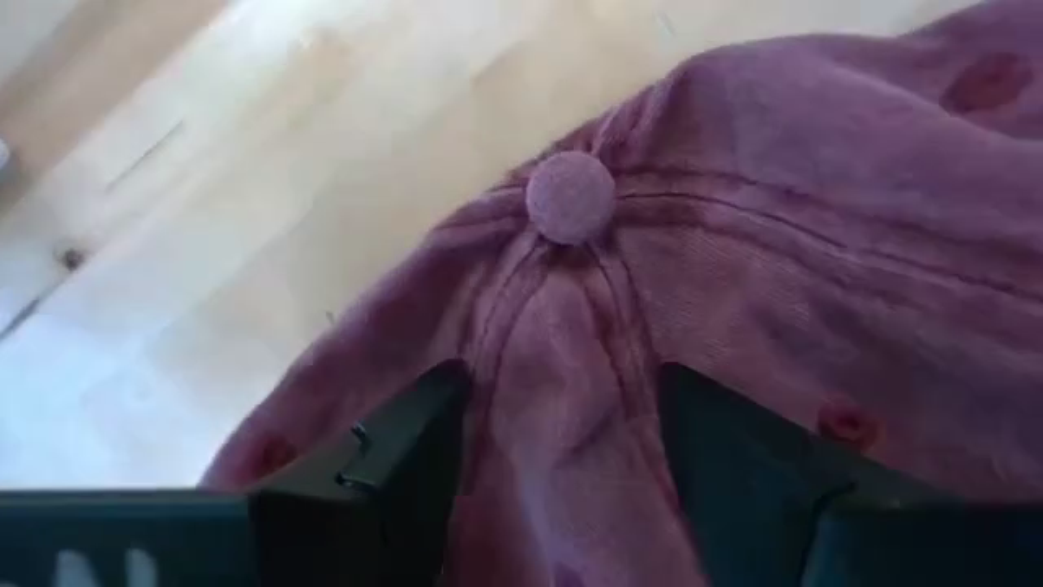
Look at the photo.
### Quick one: is the top button under 4 cm wide?
Yes.

